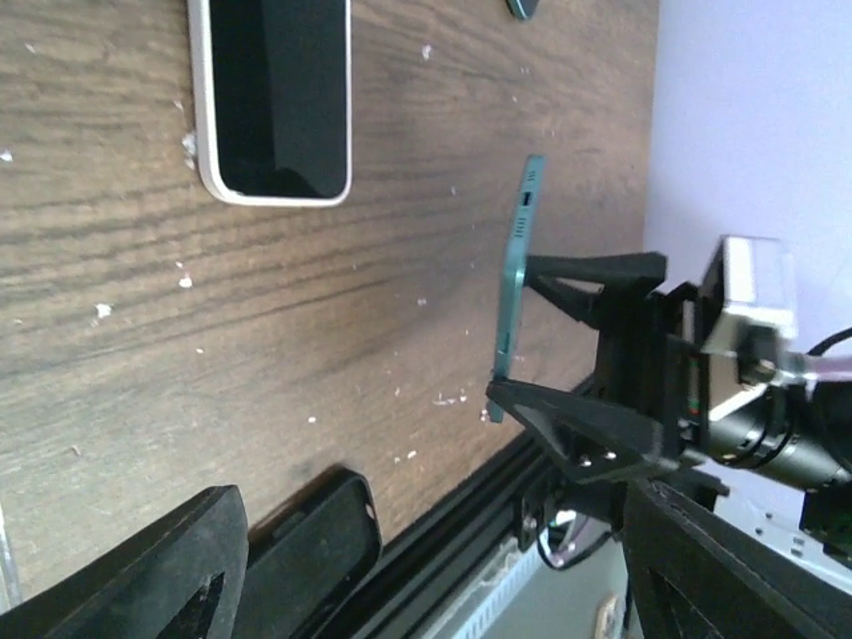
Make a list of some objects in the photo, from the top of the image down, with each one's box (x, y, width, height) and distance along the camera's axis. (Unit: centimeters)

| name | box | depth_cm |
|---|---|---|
| white framed smartphone | [188, 0, 163, 206] | 22.0 |
| black smartphone | [233, 467, 149, 172] | 29.3 |

